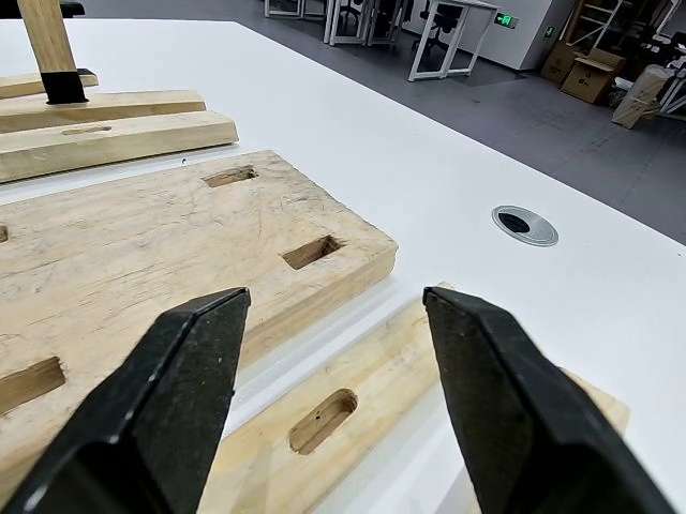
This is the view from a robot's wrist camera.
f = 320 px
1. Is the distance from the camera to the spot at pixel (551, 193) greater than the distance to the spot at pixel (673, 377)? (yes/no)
Yes.
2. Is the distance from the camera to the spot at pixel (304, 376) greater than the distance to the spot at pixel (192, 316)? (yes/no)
Yes.
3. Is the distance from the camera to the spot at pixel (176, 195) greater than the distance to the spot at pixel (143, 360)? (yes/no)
Yes.
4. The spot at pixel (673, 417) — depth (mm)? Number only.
178
